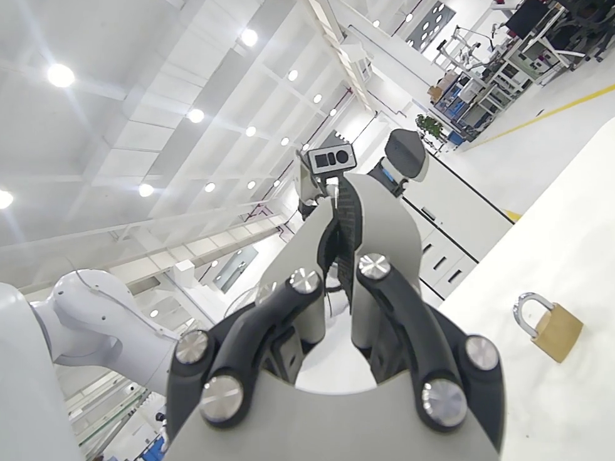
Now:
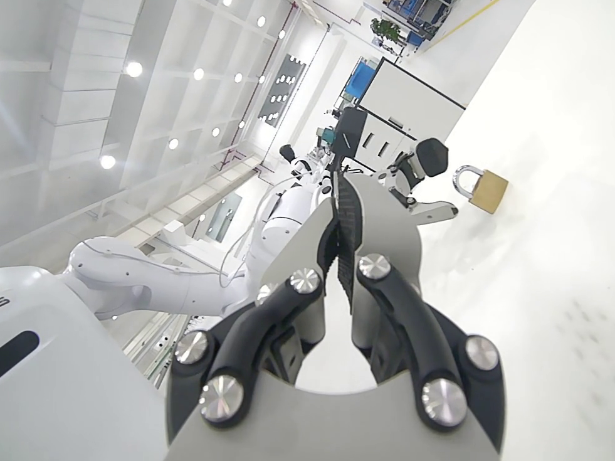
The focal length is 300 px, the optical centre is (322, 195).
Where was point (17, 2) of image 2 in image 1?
[112, 38]
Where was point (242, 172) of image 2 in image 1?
[265, 228]
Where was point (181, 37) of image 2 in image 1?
[244, 98]
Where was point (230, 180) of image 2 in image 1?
[251, 233]
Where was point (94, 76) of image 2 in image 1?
[158, 113]
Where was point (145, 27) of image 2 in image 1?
[215, 83]
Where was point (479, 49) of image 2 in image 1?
[523, 161]
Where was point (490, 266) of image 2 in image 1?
[556, 443]
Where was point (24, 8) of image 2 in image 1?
[116, 44]
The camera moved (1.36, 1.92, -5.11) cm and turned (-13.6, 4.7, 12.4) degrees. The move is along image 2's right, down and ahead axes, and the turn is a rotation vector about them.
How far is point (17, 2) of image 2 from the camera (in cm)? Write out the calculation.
In image 1: (112, 38)
Lens distortion: too large to triangulate
Depth by eye ≈ 210.0 cm
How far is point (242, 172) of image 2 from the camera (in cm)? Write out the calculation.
In image 1: (265, 228)
Lens distortion: small
Without the rotation = (265, 228) rotated by (13.6, -4.7, -12.4) degrees = (240, 171)
Disparity in x = 240 - 242 = -2 px, too small to triangulate
Depth by eye ≈ 653.4 cm
